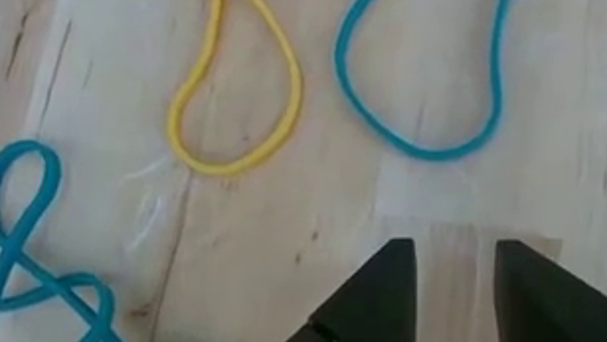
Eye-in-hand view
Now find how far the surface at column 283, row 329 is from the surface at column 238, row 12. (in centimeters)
7.8
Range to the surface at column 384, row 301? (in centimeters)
7.9
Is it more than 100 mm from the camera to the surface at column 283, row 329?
yes
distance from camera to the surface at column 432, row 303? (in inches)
5.5
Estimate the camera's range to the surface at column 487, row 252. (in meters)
0.140
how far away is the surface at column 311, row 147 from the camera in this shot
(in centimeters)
15.3
